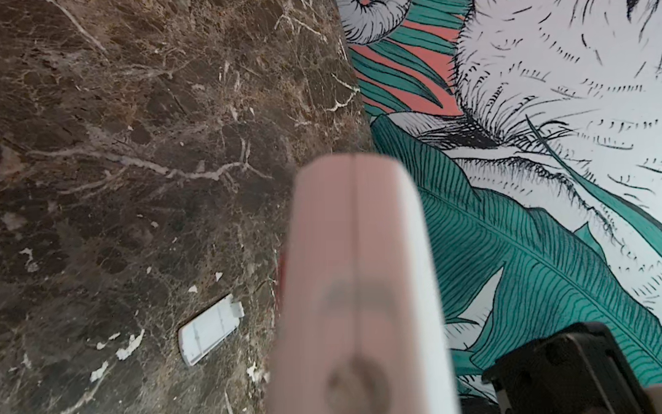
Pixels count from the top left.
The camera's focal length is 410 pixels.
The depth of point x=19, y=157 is 0.23 m.
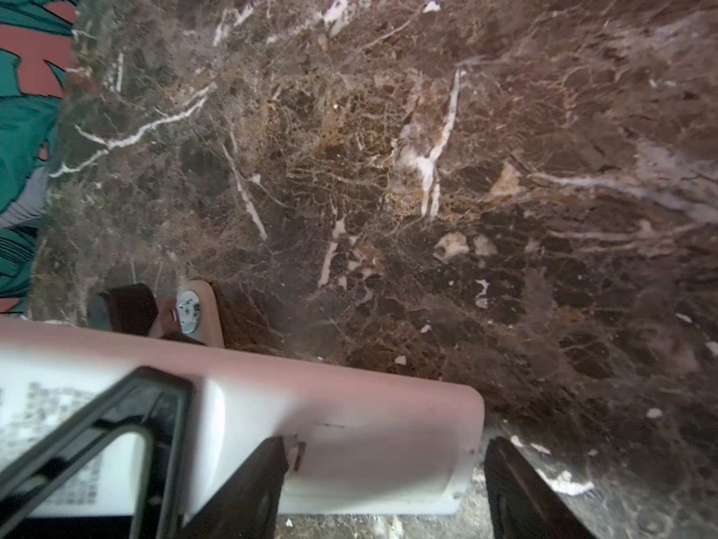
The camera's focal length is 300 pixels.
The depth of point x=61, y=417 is 0.08 m.
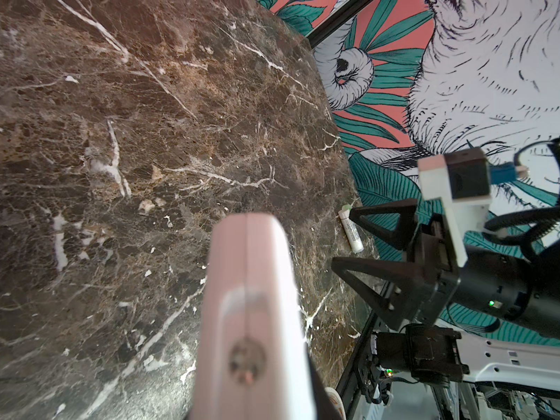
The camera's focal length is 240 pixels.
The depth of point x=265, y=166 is 0.39 m.
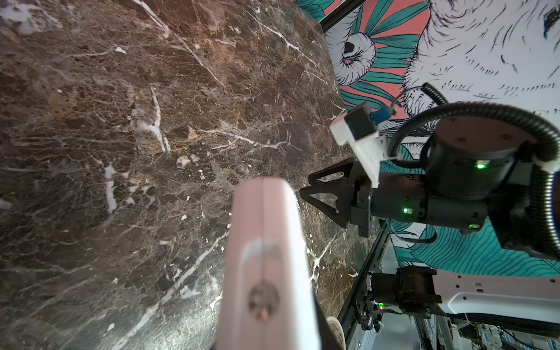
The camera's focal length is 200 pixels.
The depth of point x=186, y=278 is 0.20 m.
